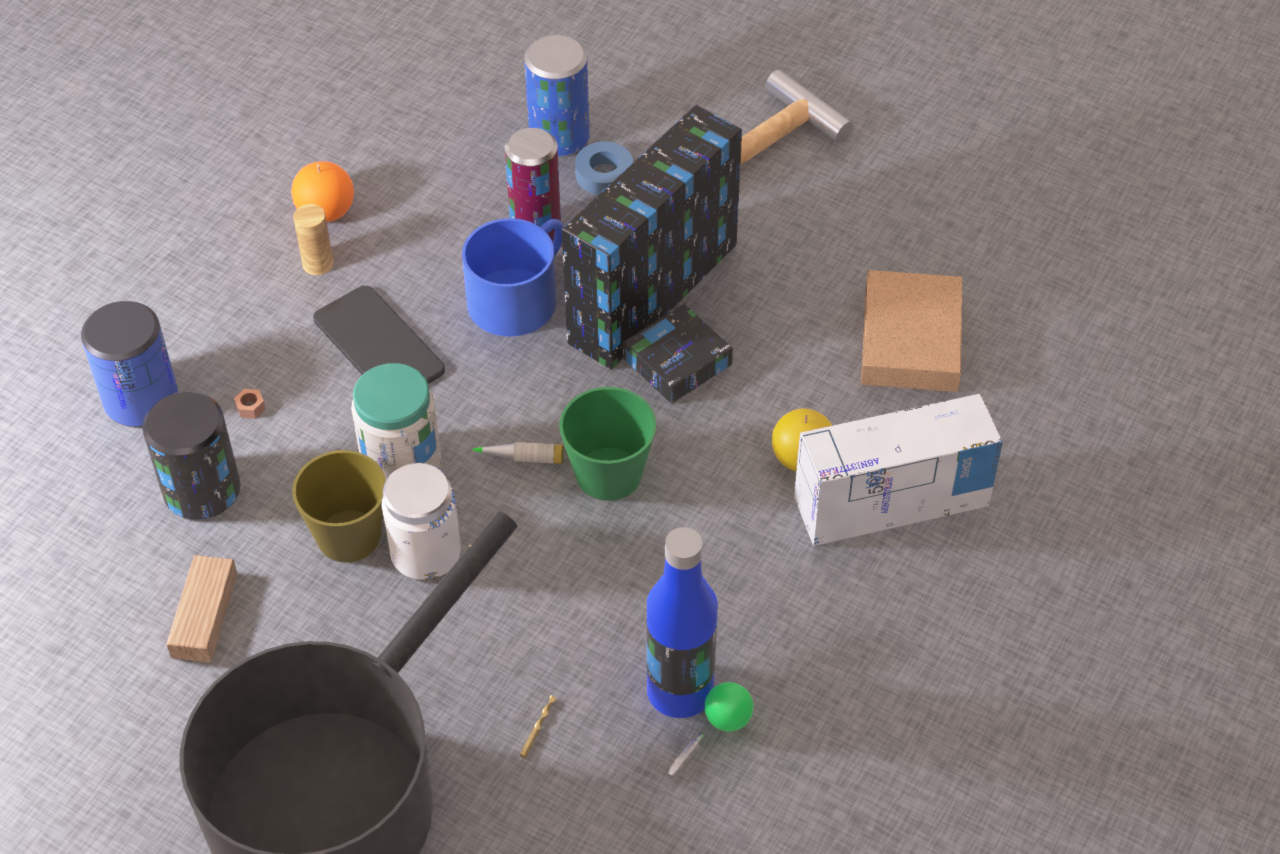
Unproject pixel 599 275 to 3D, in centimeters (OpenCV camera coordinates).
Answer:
(-3.8, -14.4, 202.5)

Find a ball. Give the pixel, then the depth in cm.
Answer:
[729, 706], 184.7 cm

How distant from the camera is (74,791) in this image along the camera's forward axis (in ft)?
6.05

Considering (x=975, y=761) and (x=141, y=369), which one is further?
(x=141, y=369)

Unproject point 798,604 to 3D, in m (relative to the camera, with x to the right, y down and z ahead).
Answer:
(0.146, 0.163, 1.958)

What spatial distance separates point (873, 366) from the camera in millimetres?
2090

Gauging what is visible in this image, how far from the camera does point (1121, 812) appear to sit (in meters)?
1.83

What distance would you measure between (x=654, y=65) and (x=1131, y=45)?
1.776 feet

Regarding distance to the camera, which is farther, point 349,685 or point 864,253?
point 864,253

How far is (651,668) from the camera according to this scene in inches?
72.71

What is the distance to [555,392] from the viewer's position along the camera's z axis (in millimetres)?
2110

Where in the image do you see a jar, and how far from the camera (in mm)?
(421,521), 1900 mm

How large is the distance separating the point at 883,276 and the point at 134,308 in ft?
2.43

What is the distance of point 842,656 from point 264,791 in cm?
52.5

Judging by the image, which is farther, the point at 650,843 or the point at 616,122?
the point at 616,122

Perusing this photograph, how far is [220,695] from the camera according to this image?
1790mm

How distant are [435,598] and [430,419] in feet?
0.73

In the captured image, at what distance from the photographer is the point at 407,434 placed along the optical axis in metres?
1.96

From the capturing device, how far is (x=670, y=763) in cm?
185.8
